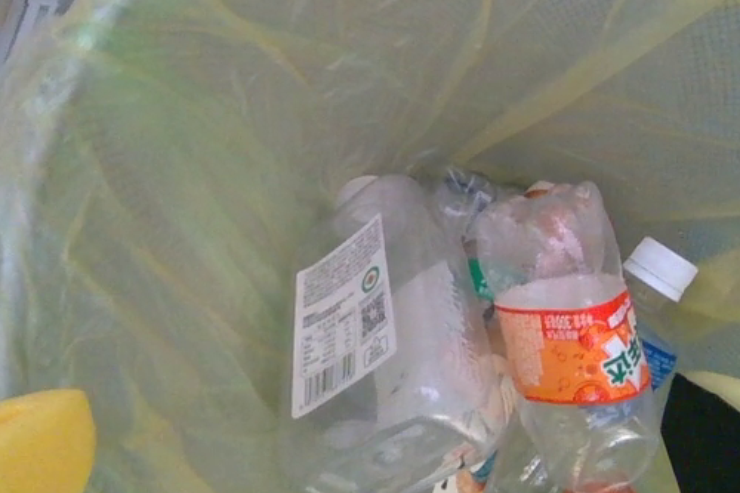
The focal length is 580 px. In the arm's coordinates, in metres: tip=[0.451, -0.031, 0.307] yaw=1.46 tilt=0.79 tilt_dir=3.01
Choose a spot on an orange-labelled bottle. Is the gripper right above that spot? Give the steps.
Orange-labelled bottle: pixel (567, 356)
Spot straight below the gripper: (374, 397)
Gap right in the picture ~ 0.079 m
Gap up in the picture ~ 0.015 m
Picture right, in the arm's axes = (cos(yaw), sin(yaw)) = (cos(1.46), sin(1.46)) = (0.111, 0.994)
Picture up, in the arm's axes = (-sin(yaw), cos(yaw)) = (-0.994, 0.111)
Move = gap right * picture right + gap up * picture up = 0.079 * (0.111, 0.994) + 0.015 * (-0.994, 0.111) = (-0.006, 0.080) m
Target = tip + move = (0.451, -0.031) + (-0.006, 0.080) = (0.445, 0.049) m
Distance to move = sqrt((-0.006)**2 + 0.080**2) = 0.080 m
Lined up (within 0.02 m)? 0.080 >= 0.02, so no
